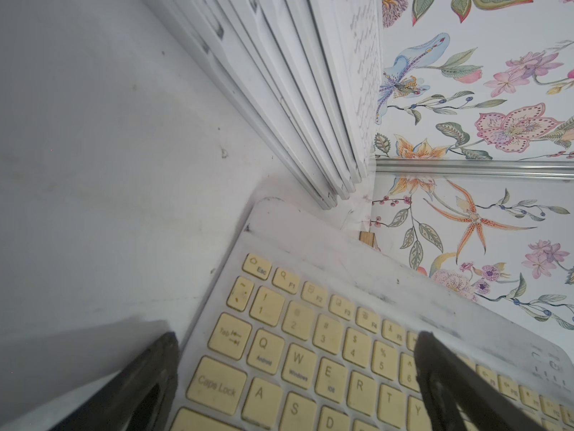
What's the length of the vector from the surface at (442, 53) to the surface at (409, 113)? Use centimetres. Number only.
16
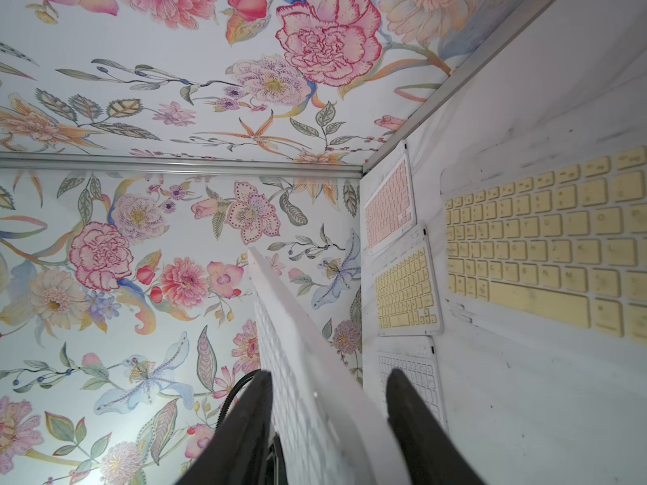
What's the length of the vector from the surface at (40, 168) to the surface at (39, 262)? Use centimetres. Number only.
22
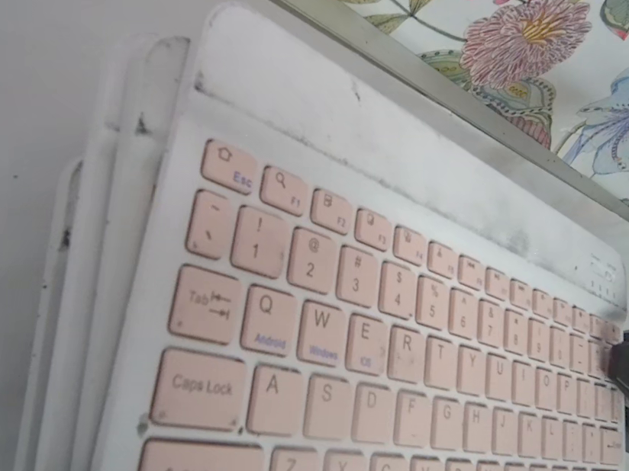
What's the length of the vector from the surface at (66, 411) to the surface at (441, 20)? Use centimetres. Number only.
29
